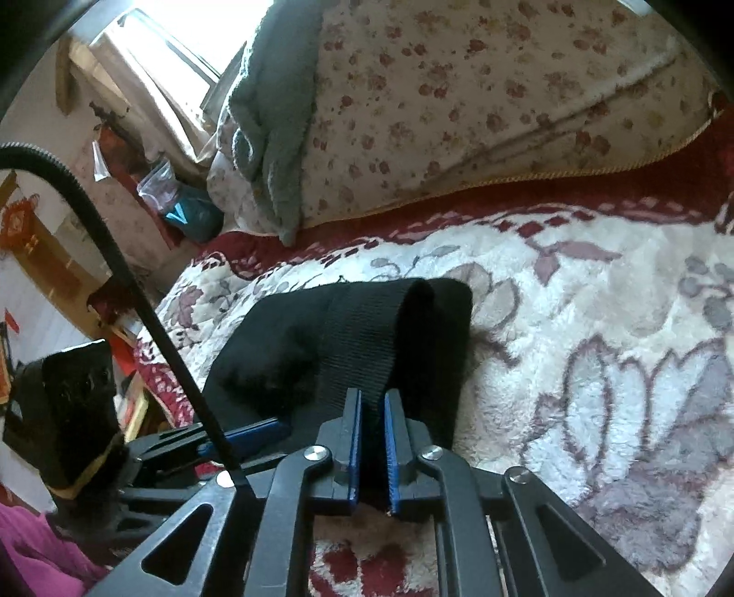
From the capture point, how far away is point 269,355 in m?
0.185

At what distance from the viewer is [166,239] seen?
96.7 centimetres

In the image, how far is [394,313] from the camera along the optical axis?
13.0 cm

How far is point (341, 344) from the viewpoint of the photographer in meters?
0.145

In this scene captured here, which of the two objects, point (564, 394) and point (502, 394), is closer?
point (564, 394)

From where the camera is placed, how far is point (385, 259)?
0.325 metres

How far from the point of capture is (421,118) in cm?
33.5

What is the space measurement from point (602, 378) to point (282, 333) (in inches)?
7.73

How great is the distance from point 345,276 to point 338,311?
0.655ft

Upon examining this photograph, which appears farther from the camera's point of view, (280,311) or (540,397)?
(280,311)

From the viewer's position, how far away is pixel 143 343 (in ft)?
2.103

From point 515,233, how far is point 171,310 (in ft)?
2.641

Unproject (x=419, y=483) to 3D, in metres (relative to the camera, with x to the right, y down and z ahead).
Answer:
(0.014, 0.044, 0.070)

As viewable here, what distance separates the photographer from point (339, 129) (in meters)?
0.439

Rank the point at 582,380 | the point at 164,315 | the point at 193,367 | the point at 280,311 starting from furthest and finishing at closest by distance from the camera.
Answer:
the point at 164,315 → the point at 193,367 → the point at 280,311 → the point at 582,380

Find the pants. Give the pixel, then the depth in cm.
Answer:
[367,331], 13.6 cm

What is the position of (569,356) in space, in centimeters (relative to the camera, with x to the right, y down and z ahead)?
(11.0, 1.6, 12.6)

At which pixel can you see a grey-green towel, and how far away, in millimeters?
(269, 119), 482 millimeters

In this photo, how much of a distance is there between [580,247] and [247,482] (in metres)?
0.249
